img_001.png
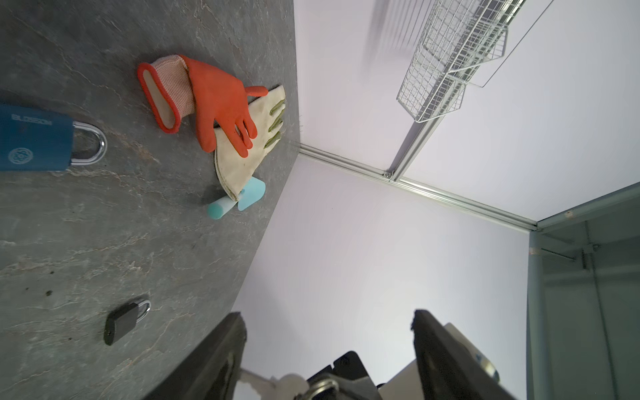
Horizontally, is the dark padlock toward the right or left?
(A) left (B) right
A
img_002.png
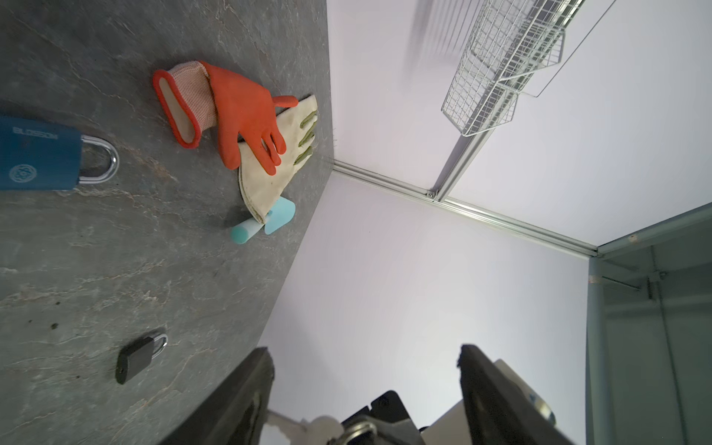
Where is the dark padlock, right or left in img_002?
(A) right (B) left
B
